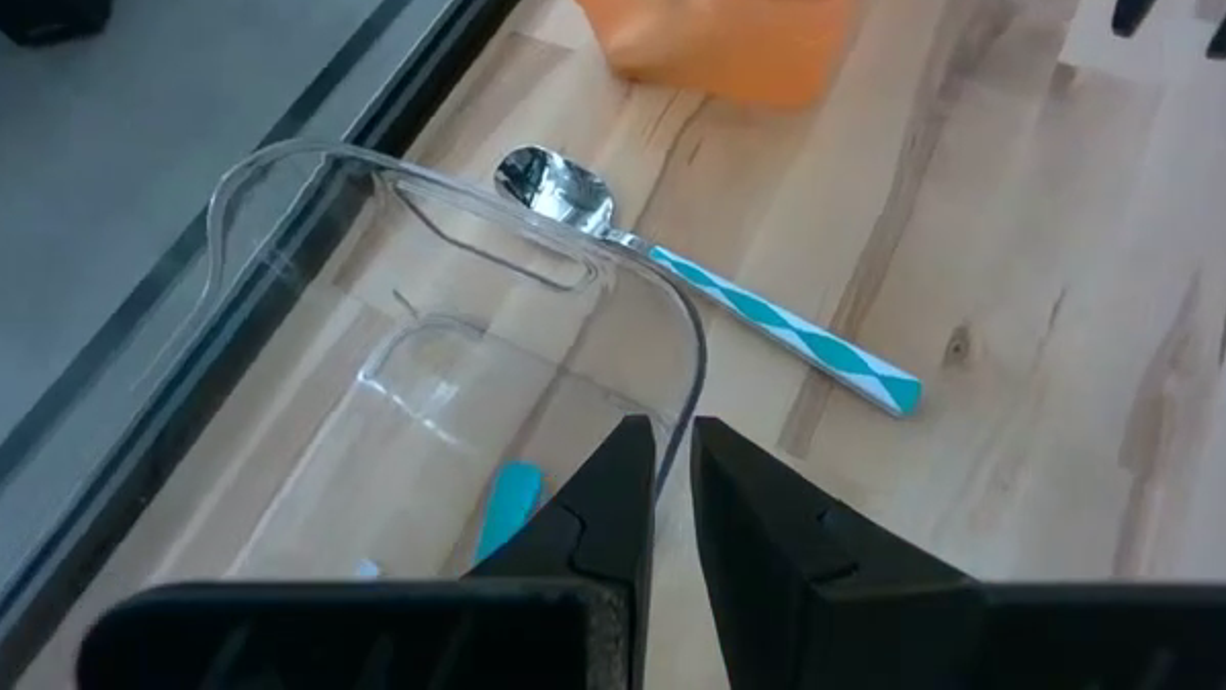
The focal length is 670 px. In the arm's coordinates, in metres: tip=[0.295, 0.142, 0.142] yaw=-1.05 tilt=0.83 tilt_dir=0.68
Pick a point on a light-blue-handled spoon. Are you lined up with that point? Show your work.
Light-blue-handled spoon: pixel (545, 179)
Spot straight below the gripper: (709, 562)
Gap right in the image ≈ -0.061 m
Gap up in the image ≈ 0.158 m
Image right, in the arm's axes = (cos(yaw), sin(yaw)) = (cos(-1.05), sin(-1.05)) = (0.498, -0.867)
Image up, in the arm's axes = (-sin(yaw), cos(yaw)) = (0.867, 0.498)
Move = gap right × image right + gap up × image up = -0.061 × (0.498, -0.867) + 0.158 × (0.867, 0.498) = (0.107, 0.132) m
New position = tip + move = (0.295, 0.142) + (0.107, 0.132) = (0.402, 0.274) m
Length of the move = √(0.107² + 0.132²) = 0.170 m
Lined up (within 0.02 m)? 0.170 ≥ 0.02, so no
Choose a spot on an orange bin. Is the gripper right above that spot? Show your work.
Orange bin: pixel (743, 37)
Spot straight below the gripper: (709, 562)
Gap right in the image ≈ 0.029 m
Gap up in the image ≈ 0.202 m
Image right, in the arm's axes = (cos(yaw), sin(yaw)) = (cos(-1.05), sin(-1.05)) = (0.498, -0.867)
Image up, in the arm's axes = (-sin(yaw), cos(yaw)) = (0.867, 0.498)
Move = gap right × image right + gap up × image up = 0.029 × (0.498, -0.867) + 0.202 × (0.867, 0.498) = (0.190, 0.075) m
New position = tip + move = (0.295, 0.142) + (0.190, 0.075) = (0.485, 0.217) m
Length of the move = √(0.190² + 0.075²) = 0.204 m
Lined up (within 0.02 m)? 0.204 ≥ 0.02, so no
